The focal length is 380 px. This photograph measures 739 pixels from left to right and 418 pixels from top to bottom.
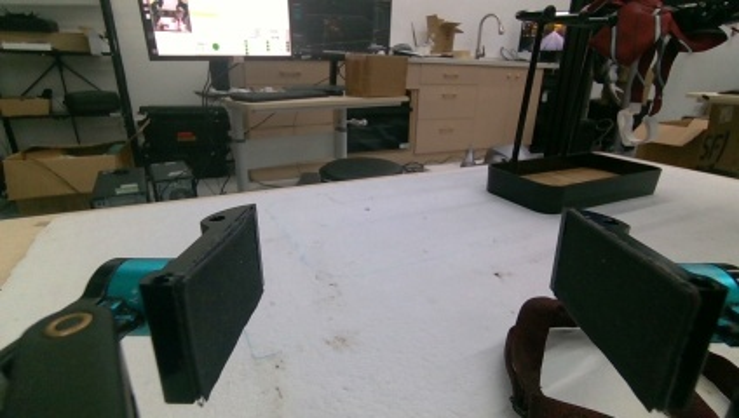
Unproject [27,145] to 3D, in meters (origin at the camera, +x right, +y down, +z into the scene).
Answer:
(-2.161, -0.402, 2.369)

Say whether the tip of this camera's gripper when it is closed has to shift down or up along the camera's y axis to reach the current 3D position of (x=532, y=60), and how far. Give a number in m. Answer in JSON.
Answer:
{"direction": "up", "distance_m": 0.173}

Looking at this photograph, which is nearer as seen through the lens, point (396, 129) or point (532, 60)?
point (532, 60)

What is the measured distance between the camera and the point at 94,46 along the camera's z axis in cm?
227.7

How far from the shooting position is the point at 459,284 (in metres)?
0.253

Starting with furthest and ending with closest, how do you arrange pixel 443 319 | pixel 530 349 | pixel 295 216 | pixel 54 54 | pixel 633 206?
pixel 54 54 > pixel 633 206 > pixel 295 216 > pixel 443 319 > pixel 530 349

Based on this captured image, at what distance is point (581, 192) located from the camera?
38.3 centimetres

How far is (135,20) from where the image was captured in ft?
7.966

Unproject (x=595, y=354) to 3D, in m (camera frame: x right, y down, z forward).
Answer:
(0.116, 0.075, 0.193)

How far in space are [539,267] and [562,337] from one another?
0.080 meters

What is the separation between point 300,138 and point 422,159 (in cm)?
137.8

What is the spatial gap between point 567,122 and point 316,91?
1.366 meters

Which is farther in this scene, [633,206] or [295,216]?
[633,206]

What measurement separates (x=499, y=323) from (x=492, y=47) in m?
3.548

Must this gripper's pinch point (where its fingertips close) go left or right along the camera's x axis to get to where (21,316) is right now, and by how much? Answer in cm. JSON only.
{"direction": "left", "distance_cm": 20.7}

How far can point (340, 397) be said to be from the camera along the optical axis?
0.542ft

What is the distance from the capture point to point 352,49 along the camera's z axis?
1902mm

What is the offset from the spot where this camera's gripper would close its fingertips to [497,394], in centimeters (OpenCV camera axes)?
(4.8, 7.6, 5.5)

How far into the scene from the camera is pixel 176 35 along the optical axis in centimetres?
141.4

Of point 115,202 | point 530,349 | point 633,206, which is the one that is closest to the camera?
point 530,349

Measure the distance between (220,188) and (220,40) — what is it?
102.2 centimetres

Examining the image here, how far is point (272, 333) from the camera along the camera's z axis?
0.204 meters

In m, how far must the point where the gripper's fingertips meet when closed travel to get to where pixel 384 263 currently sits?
0.168

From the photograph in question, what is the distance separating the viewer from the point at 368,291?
0.243 metres

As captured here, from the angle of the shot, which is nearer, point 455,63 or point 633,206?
point 633,206

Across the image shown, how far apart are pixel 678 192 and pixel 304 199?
0.449m

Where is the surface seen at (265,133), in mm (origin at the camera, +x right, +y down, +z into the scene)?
(-592, -433, 2155)
